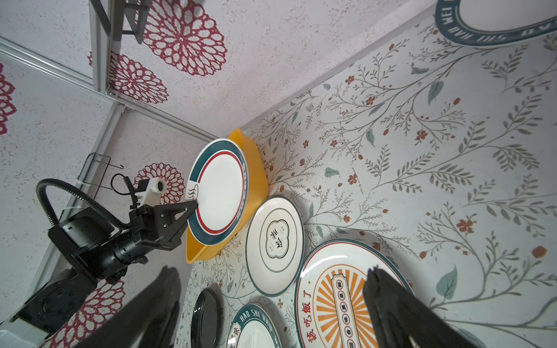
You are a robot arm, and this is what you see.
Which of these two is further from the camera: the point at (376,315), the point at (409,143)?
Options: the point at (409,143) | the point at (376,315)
the point at (409,143)
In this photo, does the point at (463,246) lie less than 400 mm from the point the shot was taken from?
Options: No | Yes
Yes
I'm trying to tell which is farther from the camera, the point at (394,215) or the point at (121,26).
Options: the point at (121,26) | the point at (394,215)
the point at (121,26)
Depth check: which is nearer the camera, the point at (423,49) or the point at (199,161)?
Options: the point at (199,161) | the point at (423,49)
the point at (423,49)
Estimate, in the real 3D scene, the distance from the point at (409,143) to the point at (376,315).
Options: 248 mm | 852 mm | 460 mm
248 mm
